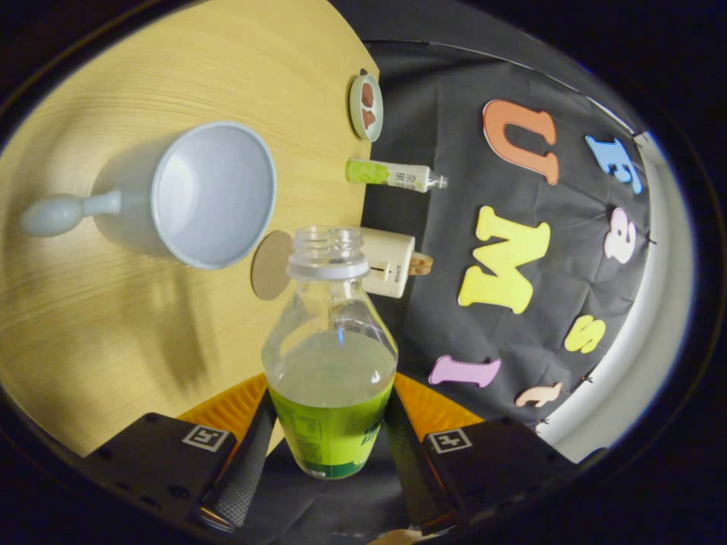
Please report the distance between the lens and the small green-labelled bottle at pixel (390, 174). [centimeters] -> 43.2
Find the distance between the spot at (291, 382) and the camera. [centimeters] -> 8.9
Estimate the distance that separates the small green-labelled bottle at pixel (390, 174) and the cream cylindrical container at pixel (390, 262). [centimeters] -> 19.5
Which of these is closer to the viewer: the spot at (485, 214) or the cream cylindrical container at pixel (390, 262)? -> cream cylindrical container at pixel (390, 262)
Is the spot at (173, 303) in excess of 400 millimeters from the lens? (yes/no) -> no
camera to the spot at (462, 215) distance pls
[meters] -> 0.654
